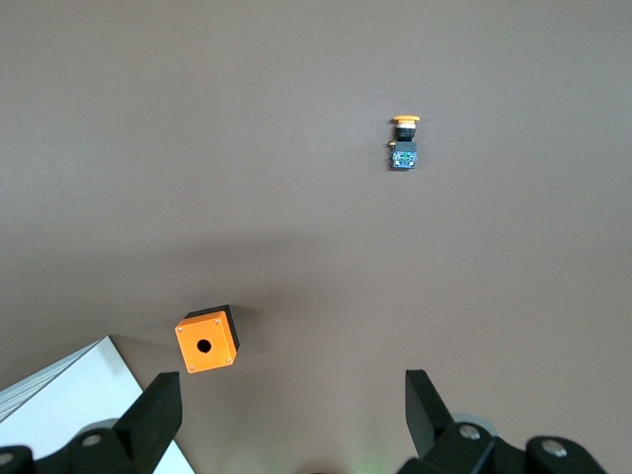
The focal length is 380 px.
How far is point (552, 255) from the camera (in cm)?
62.3
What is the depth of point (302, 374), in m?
0.653
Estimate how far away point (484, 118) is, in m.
0.587
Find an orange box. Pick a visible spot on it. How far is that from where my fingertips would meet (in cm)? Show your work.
Where the fingertips would meet: pixel (293, 377), depth ≈ 16.4 cm
Orange box: pixel (207, 335), depth ≈ 57.6 cm
Forward = object depth − fingertip depth = 57.6 − 16.4 = 41.2 cm
Right of the fingertips ≈ -15.6 cm
Down from the fingertips ≈ 8.6 cm
Distance = √(forward² + right² + down²) = √(41.2² + (-15.6)² + 8.6²) = 44.9 cm
